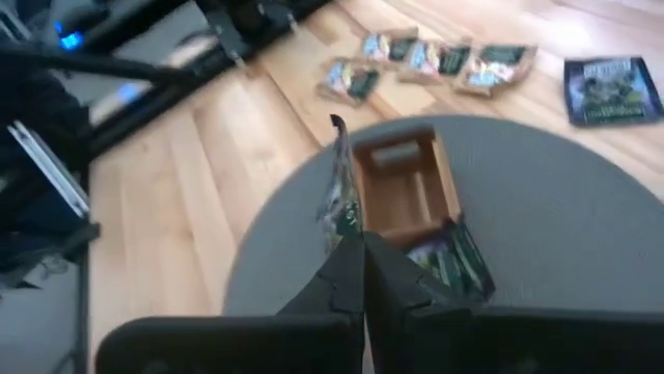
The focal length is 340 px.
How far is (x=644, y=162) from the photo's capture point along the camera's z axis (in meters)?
0.264

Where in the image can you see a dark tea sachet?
[339,197]

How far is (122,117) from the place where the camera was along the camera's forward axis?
573 mm

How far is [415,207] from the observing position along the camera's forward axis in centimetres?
30.3

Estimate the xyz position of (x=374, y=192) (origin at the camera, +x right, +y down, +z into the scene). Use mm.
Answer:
(42, 3, 314)

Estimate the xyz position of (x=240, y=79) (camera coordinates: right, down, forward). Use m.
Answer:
(-0.142, -0.176, 0.538)

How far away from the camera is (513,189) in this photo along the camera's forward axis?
0.288 metres

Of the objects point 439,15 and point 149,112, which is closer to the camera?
point 439,15

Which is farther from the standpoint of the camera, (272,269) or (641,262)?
(272,269)

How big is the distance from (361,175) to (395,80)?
176 millimetres

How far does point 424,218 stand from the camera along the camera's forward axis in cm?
29.4

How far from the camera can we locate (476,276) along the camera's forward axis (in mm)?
203

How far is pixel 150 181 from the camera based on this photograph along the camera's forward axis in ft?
1.568

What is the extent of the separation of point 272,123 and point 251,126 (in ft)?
0.107

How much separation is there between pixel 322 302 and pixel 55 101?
25.98 inches

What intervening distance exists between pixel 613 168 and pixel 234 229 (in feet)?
1.172

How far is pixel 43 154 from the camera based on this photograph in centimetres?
48.8

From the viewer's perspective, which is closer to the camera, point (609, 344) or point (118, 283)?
point (609, 344)
